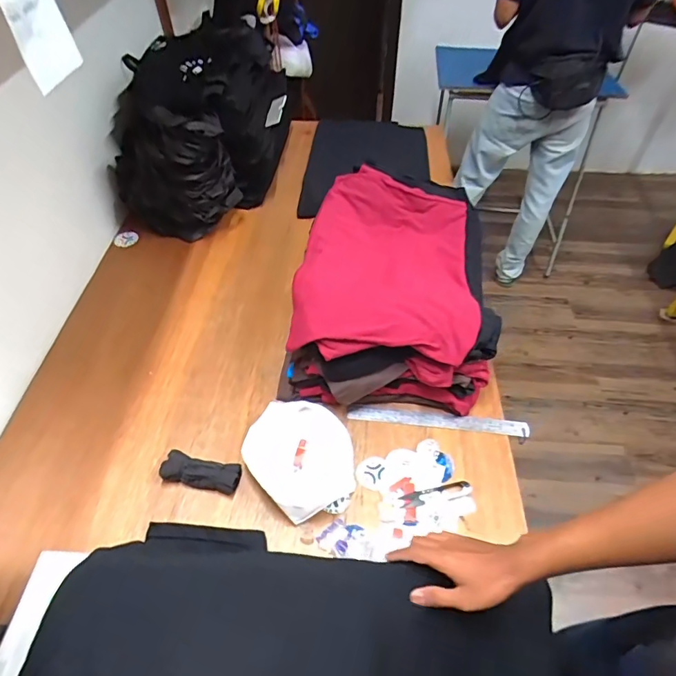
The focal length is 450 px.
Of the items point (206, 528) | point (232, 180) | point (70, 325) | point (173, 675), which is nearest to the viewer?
point (173, 675)

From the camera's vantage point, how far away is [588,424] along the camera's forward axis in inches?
68.18

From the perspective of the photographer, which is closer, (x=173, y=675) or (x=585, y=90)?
(x=173, y=675)

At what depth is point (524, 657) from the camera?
0.58 metres

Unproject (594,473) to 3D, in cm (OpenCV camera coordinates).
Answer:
(91.6, 48.3, 162.0)

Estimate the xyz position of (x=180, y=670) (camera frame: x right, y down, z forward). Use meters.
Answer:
(-0.188, 0.396, 0.541)

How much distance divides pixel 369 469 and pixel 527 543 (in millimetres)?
280

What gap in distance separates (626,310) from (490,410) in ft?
5.86

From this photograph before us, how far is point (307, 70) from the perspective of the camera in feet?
5.97

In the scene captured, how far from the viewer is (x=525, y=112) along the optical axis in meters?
1.65

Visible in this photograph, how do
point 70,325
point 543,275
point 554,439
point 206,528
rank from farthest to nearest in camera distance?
1. point 543,275
2. point 554,439
3. point 70,325
4. point 206,528

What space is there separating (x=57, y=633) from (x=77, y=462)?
310 millimetres

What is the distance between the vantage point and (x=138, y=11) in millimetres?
1195

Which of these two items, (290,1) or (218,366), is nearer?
(218,366)

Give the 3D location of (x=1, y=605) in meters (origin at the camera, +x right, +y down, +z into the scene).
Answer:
(-0.468, 0.372, 0.630)

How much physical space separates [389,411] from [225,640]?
43.4 centimetres

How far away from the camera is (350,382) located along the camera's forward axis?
0.78 meters

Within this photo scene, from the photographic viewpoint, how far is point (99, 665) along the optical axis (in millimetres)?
520

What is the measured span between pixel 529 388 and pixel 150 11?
1.78 m

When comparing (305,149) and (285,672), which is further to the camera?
(305,149)

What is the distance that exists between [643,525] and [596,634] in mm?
300

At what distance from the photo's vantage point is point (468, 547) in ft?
1.88

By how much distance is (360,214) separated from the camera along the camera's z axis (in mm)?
1007
